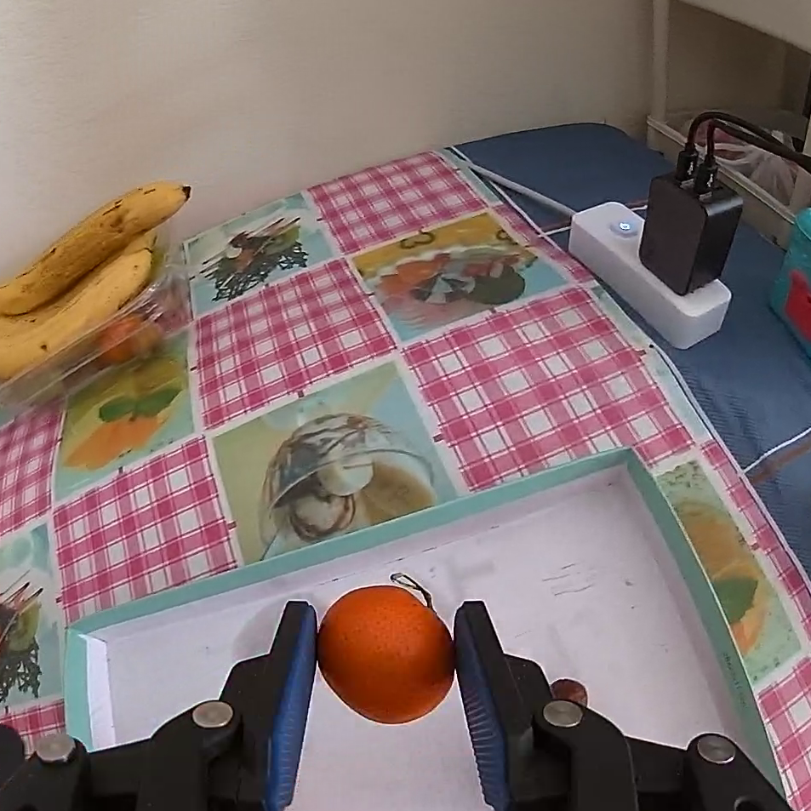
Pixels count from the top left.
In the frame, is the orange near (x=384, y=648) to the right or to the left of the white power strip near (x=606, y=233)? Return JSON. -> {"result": "left"}
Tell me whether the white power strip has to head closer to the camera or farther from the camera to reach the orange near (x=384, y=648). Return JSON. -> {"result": "closer"}
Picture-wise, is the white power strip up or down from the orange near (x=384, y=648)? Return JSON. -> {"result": "up"}
